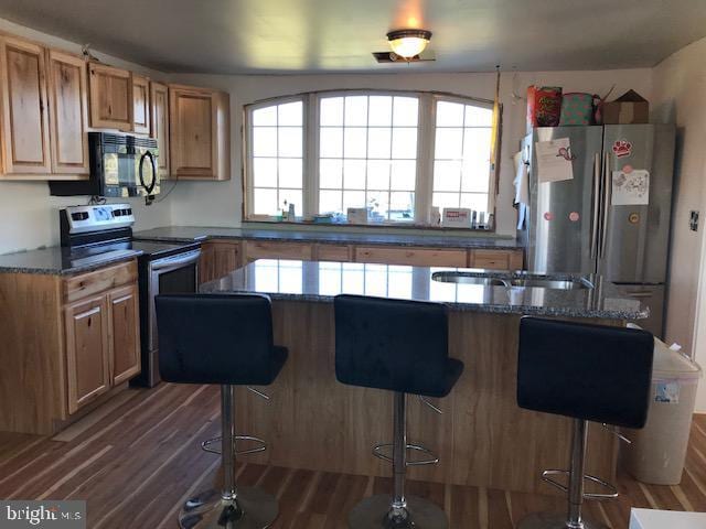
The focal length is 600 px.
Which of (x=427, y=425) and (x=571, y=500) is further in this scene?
(x=427, y=425)

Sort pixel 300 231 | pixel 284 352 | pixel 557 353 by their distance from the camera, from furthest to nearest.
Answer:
pixel 300 231 > pixel 284 352 > pixel 557 353

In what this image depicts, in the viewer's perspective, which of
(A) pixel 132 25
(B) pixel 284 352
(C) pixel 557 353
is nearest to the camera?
(C) pixel 557 353

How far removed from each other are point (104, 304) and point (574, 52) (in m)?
3.47

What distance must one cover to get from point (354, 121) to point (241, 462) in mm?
3264

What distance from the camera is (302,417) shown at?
288 cm

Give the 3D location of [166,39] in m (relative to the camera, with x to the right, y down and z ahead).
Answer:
(-1.23, -1.48, 3.96)

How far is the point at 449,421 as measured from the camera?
8.97 feet

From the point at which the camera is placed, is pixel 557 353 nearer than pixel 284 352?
Yes

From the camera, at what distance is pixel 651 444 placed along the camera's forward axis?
2814 mm

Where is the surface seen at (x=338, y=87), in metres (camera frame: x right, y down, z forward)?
(-0.13, -1.53, 5.22)

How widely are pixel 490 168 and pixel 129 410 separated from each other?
338cm

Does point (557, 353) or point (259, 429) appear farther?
point (259, 429)

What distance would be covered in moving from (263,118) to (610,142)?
293cm

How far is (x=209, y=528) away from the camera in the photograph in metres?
2.40

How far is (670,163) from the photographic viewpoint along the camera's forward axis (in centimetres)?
402

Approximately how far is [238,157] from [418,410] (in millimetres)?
3438

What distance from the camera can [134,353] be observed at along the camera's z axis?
3.85 m

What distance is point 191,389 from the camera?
156 inches

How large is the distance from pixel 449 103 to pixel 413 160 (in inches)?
22.2

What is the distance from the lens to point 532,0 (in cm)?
295

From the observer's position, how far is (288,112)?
538cm

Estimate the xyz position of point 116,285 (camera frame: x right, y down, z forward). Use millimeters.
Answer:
(-1422, 129, 3633)
